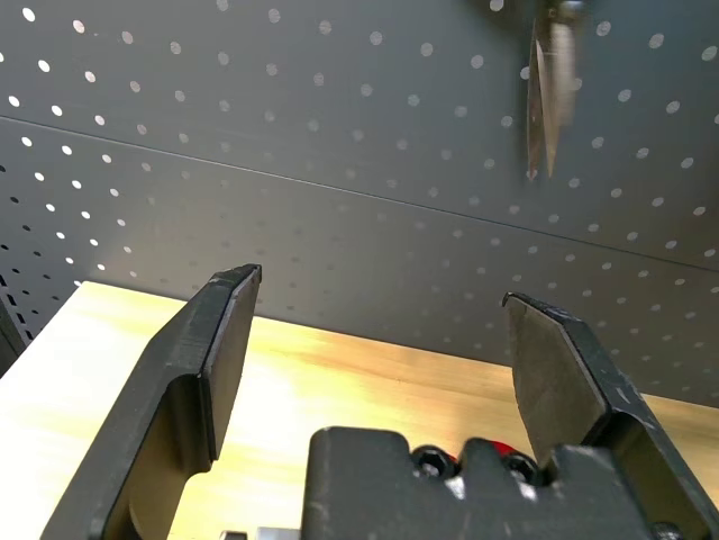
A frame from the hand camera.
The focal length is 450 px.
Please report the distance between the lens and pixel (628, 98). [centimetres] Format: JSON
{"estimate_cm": 20.7}
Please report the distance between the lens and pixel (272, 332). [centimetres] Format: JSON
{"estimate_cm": 32.9}
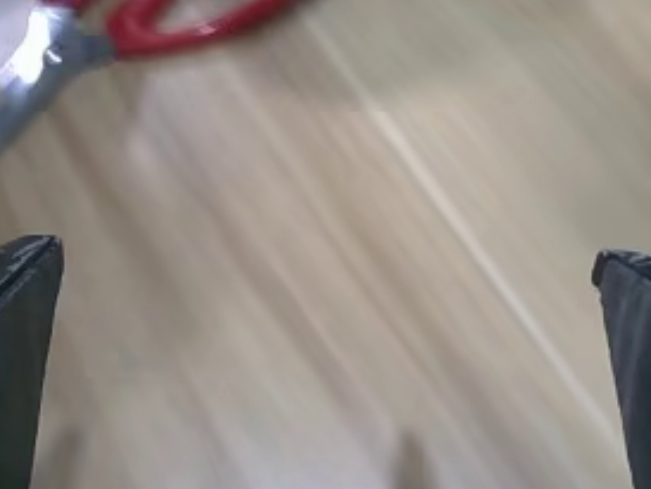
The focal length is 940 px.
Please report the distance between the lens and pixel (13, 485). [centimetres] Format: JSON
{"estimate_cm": 10.4}
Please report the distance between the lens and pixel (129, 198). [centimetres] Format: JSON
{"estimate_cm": 24.3}
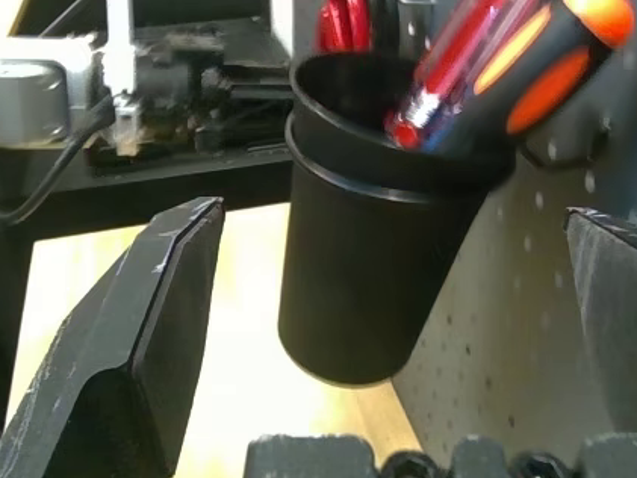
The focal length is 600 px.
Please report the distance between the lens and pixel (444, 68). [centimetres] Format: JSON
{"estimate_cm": 21.6}
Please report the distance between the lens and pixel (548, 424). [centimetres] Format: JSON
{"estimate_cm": 28.0}
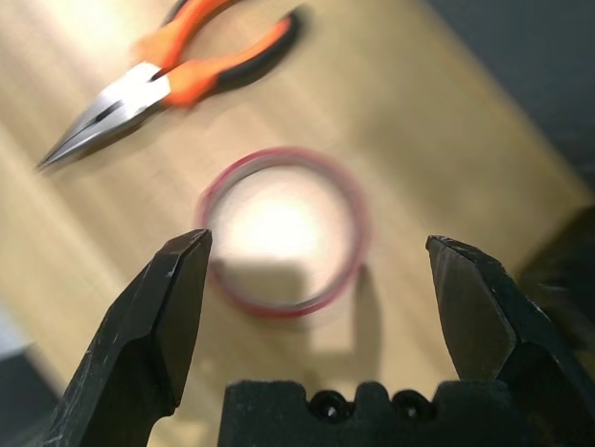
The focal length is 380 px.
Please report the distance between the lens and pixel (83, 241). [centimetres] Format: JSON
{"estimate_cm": 19.4}
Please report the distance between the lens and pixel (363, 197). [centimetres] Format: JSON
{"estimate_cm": 21.1}
